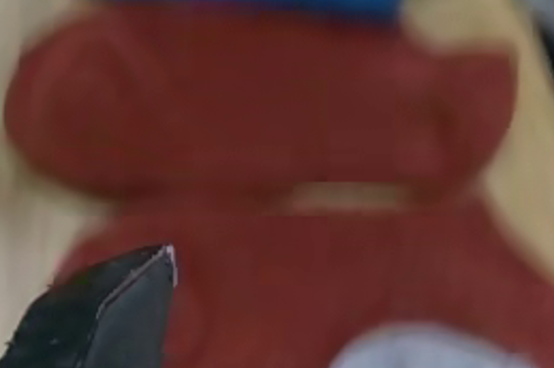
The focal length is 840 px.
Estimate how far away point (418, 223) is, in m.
0.30
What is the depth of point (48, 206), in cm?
27.0
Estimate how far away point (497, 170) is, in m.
0.32
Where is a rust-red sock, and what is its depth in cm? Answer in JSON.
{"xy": [144, 97], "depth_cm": 27.4}
